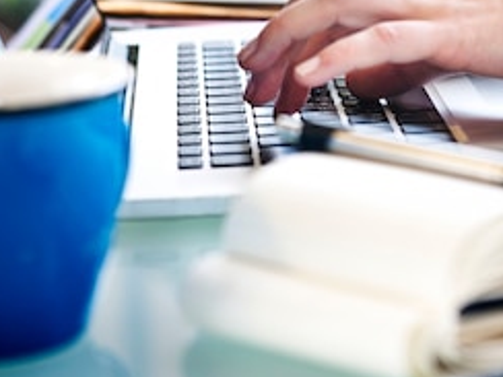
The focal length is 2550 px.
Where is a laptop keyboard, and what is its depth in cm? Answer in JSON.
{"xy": [254, 124], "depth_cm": 103.4}
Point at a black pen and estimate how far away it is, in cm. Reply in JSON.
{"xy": [475, 165], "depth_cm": 80.5}
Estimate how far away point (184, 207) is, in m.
0.93
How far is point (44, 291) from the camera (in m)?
0.79
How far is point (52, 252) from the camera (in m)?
0.79
